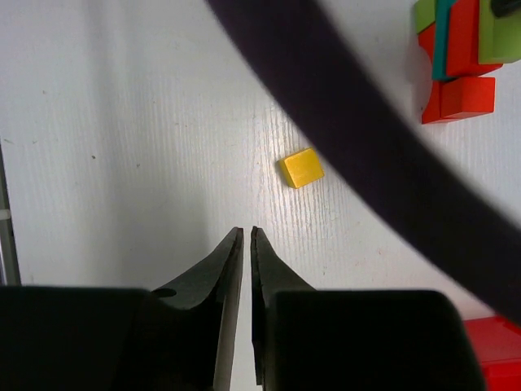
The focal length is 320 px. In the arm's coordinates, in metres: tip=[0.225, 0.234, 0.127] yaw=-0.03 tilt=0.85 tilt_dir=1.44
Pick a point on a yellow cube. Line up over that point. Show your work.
Yellow cube: pixel (301, 167)
Spot straight below the gripper: (237, 213)
Offset right in the picture: about 0.047 m
Offset up in the picture: about 0.037 m
Picture right, in the arm's axes = (cos(yaw), sin(yaw)) = (cos(-0.03), sin(-0.03)) = (1.000, -0.030)
Picture up, in the arm's axes = (-sin(yaw), cos(yaw)) = (0.030, 1.000)
Move = offset right * picture right + offset up * picture up = 0.047 * (1.000, -0.030) + 0.037 * (0.030, 1.000) = (0.048, 0.036) m
Goal = tip + move = (0.225, 0.234) + (0.048, 0.036) = (0.273, 0.270) m
Distance to move = sqrt(0.048^2 + 0.036^2) = 0.060 m
Lined up before moving (within 0.02 m)? 0.060 >= 0.02, so no
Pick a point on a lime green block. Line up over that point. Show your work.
Lime green block: pixel (420, 14)
Spot straight below the gripper: (237, 213)
Offset right in the picture: about 0.148 m
Offset up in the picture: about 0.165 m
Picture right, in the arm's axes = (cos(yaw), sin(yaw)) = (cos(-0.03), sin(-0.03)) = (1.000, -0.030)
Picture up, in the arm's axes = (-sin(yaw), cos(yaw)) = (0.030, 1.000)
Move = offset right * picture right + offset up * picture up = 0.148 * (1.000, -0.030) + 0.165 * (0.030, 1.000) = (0.153, 0.161) m
Goal = tip + move = (0.225, 0.234) + (0.153, 0.161) = (0.378, 0.395) m
Distance to move = sqrt(0.153^2 + 0.161^2) = 0.222 m
Lined up before moving (within 0.02 m)? 0.222 >= 0.02, so no
